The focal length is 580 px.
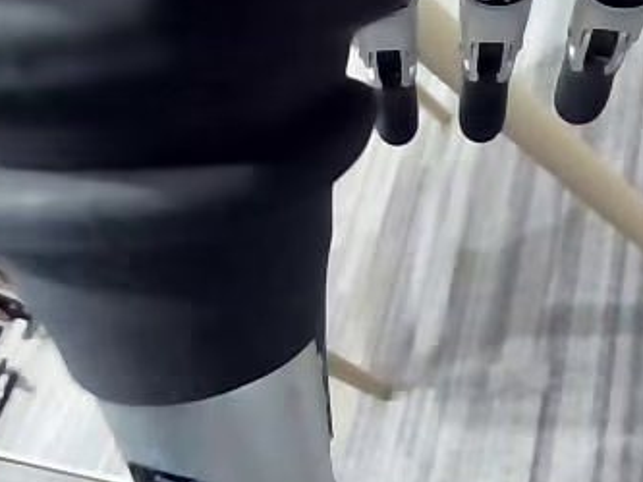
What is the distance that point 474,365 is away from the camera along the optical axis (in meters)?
0.676

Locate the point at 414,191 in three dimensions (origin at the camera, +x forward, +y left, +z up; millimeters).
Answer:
(947, -151, 81)

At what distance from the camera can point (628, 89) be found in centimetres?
64.6

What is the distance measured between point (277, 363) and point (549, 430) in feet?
1.858

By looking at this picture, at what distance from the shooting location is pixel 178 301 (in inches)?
2.27

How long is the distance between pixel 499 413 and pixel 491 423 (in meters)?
0.014

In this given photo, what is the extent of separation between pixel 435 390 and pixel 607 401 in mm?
245

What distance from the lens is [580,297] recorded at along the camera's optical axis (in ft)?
1.912

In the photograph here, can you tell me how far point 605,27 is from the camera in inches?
5.14

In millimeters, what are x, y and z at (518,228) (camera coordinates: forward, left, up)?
(711, -248, 17)

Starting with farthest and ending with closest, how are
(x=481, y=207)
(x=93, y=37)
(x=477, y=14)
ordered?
(x=481, y=207), (x=477, y=14), (x=93, y=37)

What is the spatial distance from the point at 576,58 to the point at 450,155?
0.769 meters

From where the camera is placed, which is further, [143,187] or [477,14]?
[477,14]

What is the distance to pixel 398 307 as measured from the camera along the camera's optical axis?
2.803 feet

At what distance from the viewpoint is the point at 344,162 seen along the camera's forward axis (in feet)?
0.197

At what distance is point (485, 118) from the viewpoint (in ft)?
0.609

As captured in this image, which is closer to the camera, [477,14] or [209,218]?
[209,218]

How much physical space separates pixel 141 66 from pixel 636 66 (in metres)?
0.739

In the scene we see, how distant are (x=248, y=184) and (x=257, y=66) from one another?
0.033ft

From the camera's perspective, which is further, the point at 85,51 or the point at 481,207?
the point at 481,207

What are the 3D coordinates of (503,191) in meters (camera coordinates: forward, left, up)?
(0.766, -0.245, 0.068)

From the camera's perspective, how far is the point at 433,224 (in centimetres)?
86.7

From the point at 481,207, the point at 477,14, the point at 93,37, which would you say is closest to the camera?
the point at 93,37
